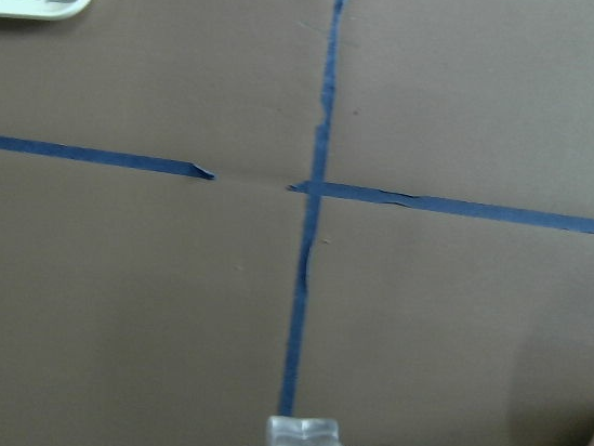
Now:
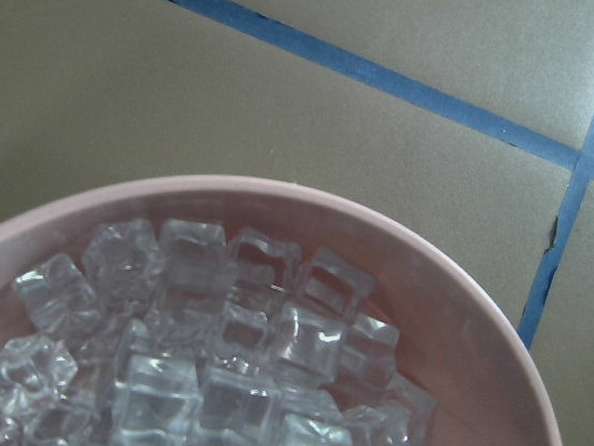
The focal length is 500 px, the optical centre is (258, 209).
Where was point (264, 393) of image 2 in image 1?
out of view
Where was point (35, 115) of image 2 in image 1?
[535, 318]
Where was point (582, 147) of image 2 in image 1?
out of view
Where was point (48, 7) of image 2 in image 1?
[529, 255]
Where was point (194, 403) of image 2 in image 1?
out of view
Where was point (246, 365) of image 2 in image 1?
out of view
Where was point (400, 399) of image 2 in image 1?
out of view
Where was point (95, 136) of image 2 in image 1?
[572, 324]
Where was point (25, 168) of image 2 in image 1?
[536, 350]
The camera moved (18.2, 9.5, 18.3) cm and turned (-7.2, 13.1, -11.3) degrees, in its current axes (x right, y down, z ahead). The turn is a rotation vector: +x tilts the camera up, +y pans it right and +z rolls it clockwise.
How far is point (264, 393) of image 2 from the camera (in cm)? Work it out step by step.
Same point in image 1: out of view, so can't triangulate
Estimated depth ≈ 16.3 cm
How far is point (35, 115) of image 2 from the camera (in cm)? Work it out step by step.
Same point in image 1: (535, 318)
Lens distortion: small
With the camera's turn undone = (535, 318) rotated by (7.2, -13.1, 11.3) degrees = (379, 283)
Shift in x = 379 - 35 = 344 px
Pixels from centre = 379 - 258 = 121 px
Depth = (focal length * move right - pixels from centre * move ahead) / shift = (500 * 18.2 - 121 * 18.3) / 344 = (9100 - 2214.3) / 344 = 6885.7 / 344 = 20.0 cm
